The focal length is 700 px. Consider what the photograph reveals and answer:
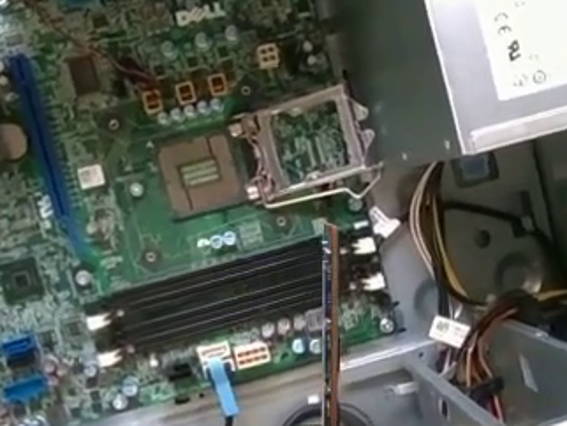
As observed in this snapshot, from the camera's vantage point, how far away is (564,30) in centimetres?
25.8

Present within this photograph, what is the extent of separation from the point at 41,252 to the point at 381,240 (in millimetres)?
188

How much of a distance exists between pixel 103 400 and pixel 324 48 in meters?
0.23

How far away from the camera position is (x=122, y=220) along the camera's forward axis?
381 millimetres

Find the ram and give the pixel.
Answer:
(330, 342)

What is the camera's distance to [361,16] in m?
0.34

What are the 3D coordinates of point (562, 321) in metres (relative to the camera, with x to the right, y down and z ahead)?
(0.137, 0.053, 0.339)

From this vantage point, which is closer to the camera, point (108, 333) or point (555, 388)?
point (555, 388)

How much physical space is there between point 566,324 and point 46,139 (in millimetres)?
280

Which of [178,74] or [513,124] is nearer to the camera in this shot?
[513,124]

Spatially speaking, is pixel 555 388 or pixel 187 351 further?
pixel 187 351

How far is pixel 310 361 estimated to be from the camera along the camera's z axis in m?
0.40

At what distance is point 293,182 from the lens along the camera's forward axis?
15.14 inches

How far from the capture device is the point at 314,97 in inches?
14.81

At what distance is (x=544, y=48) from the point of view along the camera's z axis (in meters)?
0.26

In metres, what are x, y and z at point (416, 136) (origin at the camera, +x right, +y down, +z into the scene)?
(0.057, -0.033, 0.302)

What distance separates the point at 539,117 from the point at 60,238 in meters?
0.25

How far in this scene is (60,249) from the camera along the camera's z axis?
14.88 inches
